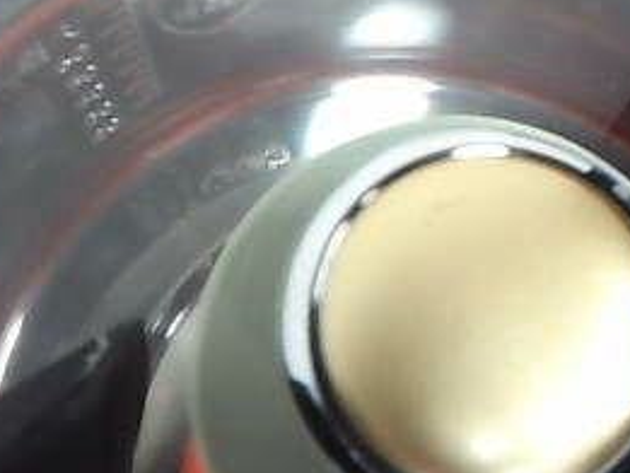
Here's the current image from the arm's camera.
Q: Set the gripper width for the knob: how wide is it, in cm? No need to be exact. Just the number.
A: 4
